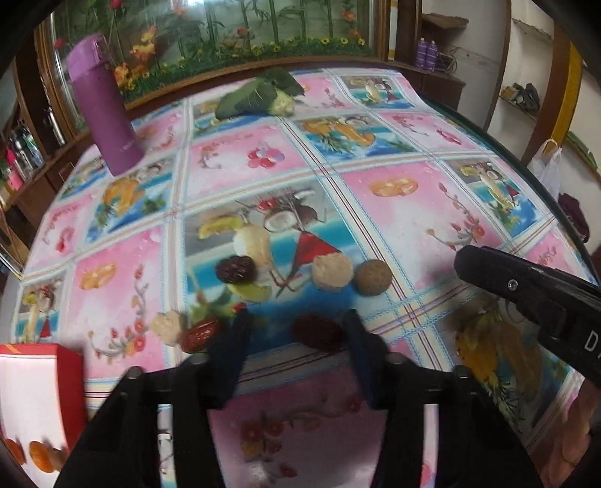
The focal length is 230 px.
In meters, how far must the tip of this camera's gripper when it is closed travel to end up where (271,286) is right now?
0.027

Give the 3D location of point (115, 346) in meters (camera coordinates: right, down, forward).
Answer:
(-0.134, 0.068, 0.120)

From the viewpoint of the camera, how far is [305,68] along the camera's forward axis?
886mm

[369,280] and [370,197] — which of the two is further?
[370,197]

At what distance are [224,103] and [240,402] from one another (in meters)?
0.374

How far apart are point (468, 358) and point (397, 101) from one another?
458mm

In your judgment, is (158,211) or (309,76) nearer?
(158,211)

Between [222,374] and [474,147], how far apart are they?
42.4cm

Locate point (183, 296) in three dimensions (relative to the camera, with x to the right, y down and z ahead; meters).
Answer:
(-0.079, 0.029, 0.144)

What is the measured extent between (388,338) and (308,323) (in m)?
0.050

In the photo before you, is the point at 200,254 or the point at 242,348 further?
the point at 200,254

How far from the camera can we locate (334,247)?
0.161 meters

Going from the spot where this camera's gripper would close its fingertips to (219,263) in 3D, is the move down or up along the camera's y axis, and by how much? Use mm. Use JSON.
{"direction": "up", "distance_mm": 29}

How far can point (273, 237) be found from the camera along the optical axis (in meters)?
0.169

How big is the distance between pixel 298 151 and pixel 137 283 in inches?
8.05

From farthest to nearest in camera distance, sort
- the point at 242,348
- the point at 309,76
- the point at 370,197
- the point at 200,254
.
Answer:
the point at 309,76, the point at 370,197, the point at 200,254, the point at 242,348

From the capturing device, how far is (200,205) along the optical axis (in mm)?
194

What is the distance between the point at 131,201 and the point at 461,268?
0.308 metres

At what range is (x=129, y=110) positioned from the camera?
74.0 cm

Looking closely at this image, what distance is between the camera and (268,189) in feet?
0.654

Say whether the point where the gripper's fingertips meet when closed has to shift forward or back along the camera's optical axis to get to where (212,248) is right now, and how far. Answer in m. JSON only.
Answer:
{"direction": "forward", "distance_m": 0.035}

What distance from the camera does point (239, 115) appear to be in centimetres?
32.0

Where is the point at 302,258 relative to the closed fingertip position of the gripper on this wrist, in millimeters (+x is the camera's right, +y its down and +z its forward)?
(3, -32, 26)

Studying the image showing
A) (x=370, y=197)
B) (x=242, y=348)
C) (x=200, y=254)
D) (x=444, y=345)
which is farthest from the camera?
(x=370, y=197)

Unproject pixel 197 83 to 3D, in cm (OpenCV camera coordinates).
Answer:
(-47.4, -80.1, 78.9)

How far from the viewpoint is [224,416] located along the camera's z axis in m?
0.100

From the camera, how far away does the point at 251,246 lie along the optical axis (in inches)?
6.50
